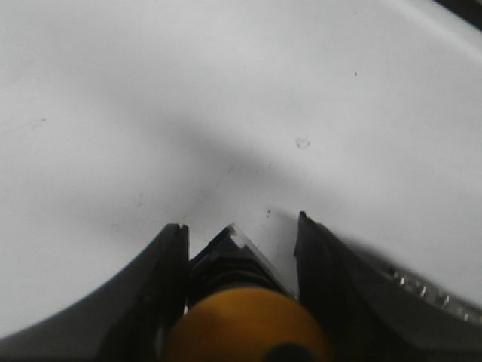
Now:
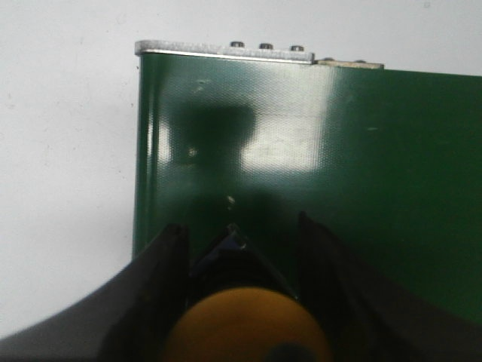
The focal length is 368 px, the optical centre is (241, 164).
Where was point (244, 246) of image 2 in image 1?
moved
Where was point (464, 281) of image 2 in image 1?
out of view
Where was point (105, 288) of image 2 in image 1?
on the gripper
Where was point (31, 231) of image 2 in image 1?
hidden
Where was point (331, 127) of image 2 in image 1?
out of view
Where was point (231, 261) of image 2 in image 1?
moved
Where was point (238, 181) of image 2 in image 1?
out of view
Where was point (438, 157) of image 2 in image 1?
out of view
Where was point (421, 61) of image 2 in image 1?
out of view
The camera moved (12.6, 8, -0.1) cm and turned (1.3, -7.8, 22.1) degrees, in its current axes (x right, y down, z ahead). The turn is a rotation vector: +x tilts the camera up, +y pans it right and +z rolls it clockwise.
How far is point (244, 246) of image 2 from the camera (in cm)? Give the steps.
Match in image 1: it moved, so can't triangulate
Depth ~ 14.3 cm
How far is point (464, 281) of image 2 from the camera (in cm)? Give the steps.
Match in image 1: out of view, so can't triangulate
Depth ~ 17.9 cm
